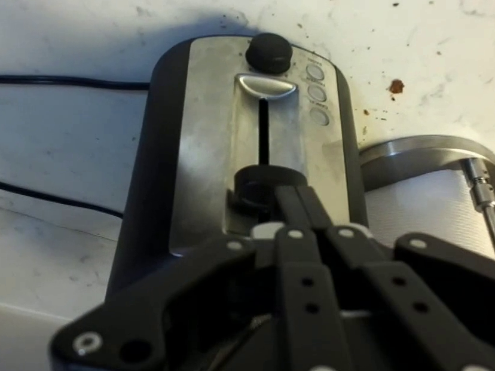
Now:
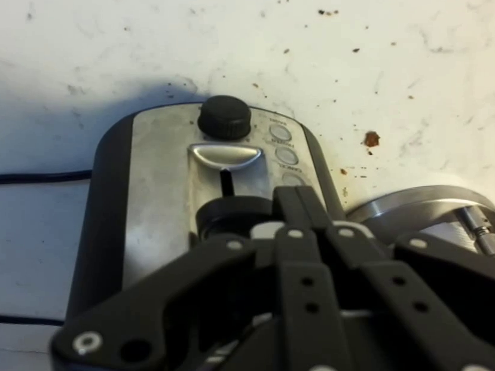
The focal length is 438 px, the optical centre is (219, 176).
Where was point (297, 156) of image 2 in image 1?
[326, 95]
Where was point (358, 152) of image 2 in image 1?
[383, 96]
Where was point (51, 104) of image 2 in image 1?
[120, 21]
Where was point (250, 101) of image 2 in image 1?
[292, 40]
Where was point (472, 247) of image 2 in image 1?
[468, 195]
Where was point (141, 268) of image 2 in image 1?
[190, 170]
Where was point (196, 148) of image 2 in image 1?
[242, 77]
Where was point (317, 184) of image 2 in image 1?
[339, 121]
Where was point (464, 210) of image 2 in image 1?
[468, 161]
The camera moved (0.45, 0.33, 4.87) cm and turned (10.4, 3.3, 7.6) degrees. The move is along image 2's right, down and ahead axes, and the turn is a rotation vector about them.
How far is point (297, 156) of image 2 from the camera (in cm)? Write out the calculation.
Same point in image 1: (326, 95)
Lens distortion: small
With the camera's turn undone = (326, 95) rotated by (-10.4, -3.3, -7.6) degrees = (292, 164)
Shift in y = 164 - 156 = 8 px, too small to triangulate
Estimated depth ≈ 22.5 cm
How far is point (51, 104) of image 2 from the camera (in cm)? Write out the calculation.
Same point in image 1: (120, 21)
Lens distortion: small
With the camera's turn undone = (120, 21) rotated by (-10.4, -3.3, -7.6) degrees = (84, 119)
Shift in x = 84 - 51 = 33 px
Pixels from centre = 84 - 219 = -135 px
Depth = (focal length × move right - pixels from centre × move ahead) / shift = (438 × 0.45 - (-135) × 4.87) / 33 = (197.1 - (-657.45)) / 33 = 854.55 / 33 = 25.9 cm
